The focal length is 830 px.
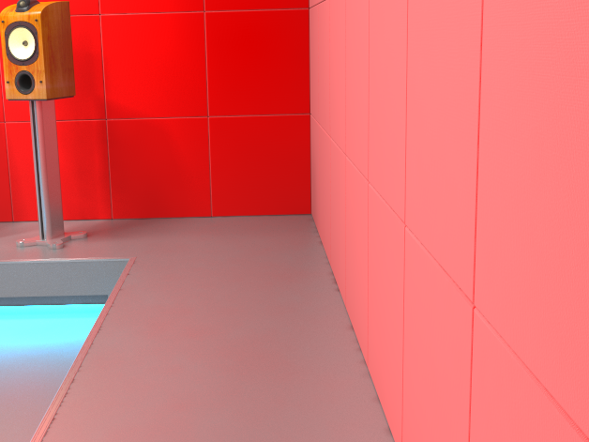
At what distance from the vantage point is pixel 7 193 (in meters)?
4.07

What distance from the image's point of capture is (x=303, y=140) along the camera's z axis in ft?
13.4

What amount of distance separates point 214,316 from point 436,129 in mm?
1471

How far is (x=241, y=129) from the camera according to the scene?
4.07m

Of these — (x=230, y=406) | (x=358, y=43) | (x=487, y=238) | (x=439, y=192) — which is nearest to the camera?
(x=487, y=238)

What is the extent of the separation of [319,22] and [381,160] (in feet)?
5.50

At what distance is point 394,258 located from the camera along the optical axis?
1757 millimetres

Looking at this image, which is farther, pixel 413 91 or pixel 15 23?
pixel 15 23

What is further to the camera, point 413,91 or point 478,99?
point 413,91

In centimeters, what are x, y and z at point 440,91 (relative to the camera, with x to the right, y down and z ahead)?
(22, -20, 130)

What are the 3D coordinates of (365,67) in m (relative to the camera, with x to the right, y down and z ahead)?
(0.18, -0.39, 2.12)

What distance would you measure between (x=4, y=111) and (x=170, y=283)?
5.15 feet

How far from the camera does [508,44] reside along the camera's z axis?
96 cm

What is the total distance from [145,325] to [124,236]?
124 centimetres

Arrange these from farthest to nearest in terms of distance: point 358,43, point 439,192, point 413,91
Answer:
point 358,43 → point 413,91 → point 439,192

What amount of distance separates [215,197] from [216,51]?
28.2 inches

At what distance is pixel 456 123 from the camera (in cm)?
120

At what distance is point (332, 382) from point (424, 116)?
36.8 inches

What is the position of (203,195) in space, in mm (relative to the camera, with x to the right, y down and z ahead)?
(-456, -126, 4121)

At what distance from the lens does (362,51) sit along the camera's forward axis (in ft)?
7.09

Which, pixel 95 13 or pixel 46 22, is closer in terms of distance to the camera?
pixel 46 22

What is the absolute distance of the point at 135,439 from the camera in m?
1.83

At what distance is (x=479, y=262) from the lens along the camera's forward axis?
1.10m
